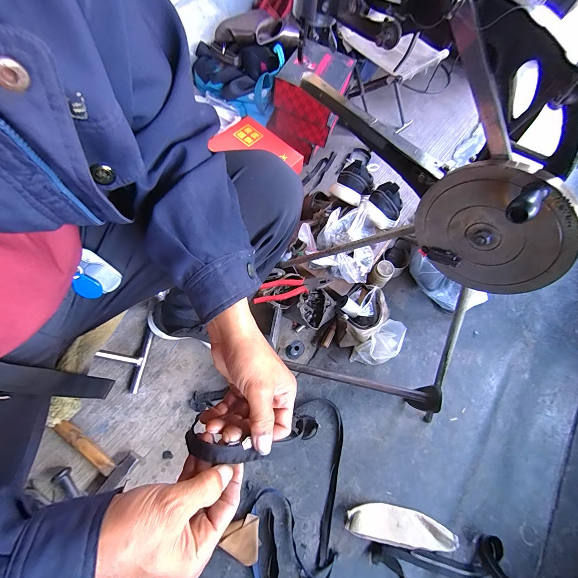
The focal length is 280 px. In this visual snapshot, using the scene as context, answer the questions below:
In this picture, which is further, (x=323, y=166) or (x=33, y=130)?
(x=323, y=166)

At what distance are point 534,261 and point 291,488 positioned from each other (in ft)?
1.914

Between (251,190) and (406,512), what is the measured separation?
0.679 meters

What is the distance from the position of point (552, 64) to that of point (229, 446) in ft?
1.411

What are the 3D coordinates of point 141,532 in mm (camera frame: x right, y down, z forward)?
(-108, 177, 205)

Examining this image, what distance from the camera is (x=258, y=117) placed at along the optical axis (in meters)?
0.791

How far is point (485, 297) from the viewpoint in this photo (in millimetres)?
748

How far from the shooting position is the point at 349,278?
64.7 centimetres

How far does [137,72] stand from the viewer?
0.208 meters

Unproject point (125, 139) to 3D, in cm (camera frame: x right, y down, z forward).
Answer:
(-12.5, -11.4, 21.4)

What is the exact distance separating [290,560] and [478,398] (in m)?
0.536

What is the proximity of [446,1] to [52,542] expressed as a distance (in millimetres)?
511

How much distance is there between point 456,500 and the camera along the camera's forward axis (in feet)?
1.959

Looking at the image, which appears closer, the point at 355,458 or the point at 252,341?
the point at 252,341

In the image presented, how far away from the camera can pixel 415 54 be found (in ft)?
2.675

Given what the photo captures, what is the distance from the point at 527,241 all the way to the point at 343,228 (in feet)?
1.315

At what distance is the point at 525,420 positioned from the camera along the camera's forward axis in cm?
66.0

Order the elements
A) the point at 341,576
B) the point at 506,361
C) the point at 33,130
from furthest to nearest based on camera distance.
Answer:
the point at 506,361, the point at 341,576, the point at 33,130

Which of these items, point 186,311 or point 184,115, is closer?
point 184,115

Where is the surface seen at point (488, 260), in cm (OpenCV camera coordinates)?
(24.8, -3.6, 34.9)

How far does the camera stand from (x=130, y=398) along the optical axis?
614 millimetres

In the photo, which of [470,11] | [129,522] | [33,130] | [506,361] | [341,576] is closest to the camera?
[33,130]

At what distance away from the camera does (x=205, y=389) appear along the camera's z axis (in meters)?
0.640
